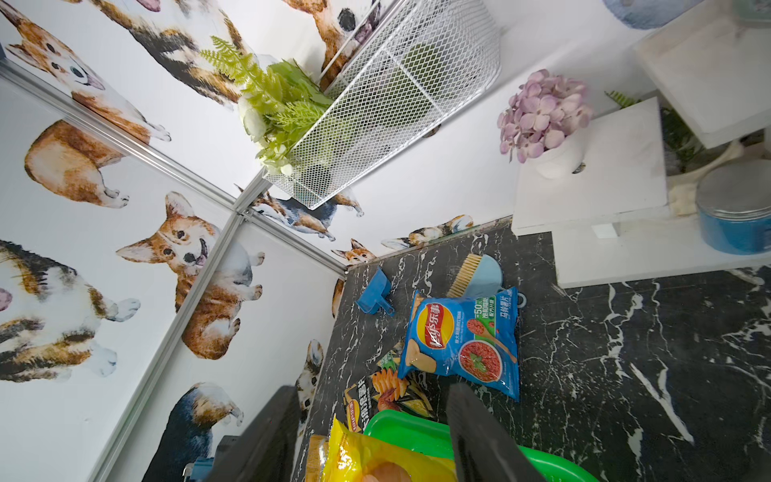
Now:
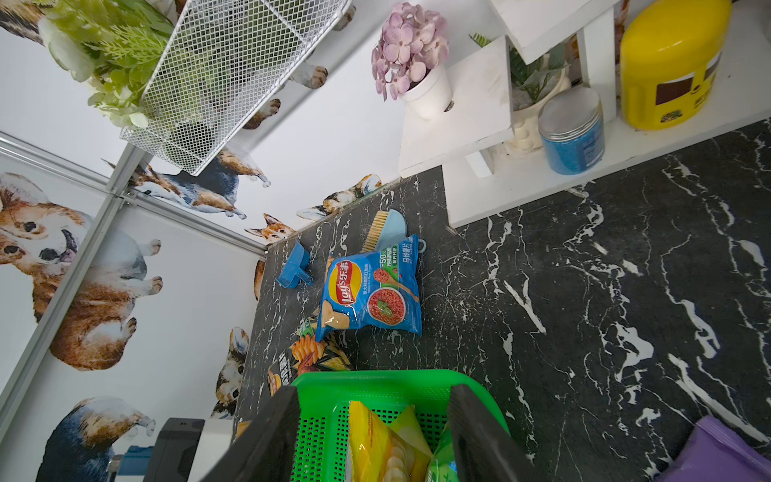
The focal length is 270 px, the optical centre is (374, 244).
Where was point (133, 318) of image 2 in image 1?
[238, 319]
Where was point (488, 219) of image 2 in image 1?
[609, 287]
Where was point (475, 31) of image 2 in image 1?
[613, 88]
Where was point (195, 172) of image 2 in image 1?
[312, 207]
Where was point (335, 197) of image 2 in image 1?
[422, 231]
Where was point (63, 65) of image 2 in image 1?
[248, 131]
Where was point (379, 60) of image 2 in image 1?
[509, 124]
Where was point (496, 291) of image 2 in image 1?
[620, 373]
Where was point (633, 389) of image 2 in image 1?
out of view
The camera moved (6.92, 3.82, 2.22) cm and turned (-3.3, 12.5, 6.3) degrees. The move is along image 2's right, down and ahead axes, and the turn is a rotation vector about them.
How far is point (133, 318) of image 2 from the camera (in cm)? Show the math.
In image 1: (238, 319)
Lens distortion: small
With the camera's turn undone = (238, 319) rotated by (3.3, -12.5, -6.3) degrees = (167, 332)
Shift in x = 167 − 133 = 34 px
Pixels from centre = 167 − 374 = -207 px
Depth = (focal length × move right − pixels from centre × move ahead) ÷ shift = (270 × 6.92 − (-207) × 2.22) ÷ 34 = (1868.4 − (-459.54)) ÷ 34 = 2327.94 ÷ 34 = 68.5 cm
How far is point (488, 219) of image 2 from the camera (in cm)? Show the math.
In image 1: (609, 287)
Lens distortion: small
With the camera's turn undone = (609, 287) rotated by (3.3, -12.5, -6.3) degrees = (522, 247)
Shift in x = 522 − 488 = 34 px
Pixels from centre = 522 − 374 = 148 px
Depth = (focal length × move right − pixels from centre × move ahead) ÷ shift = (270 × 6.92 − 148 × 2.22) ÷ 34 = (1868.4 − 328.56) ÷ 34 = 1539.84 ÷ 34 = 45.3 cm
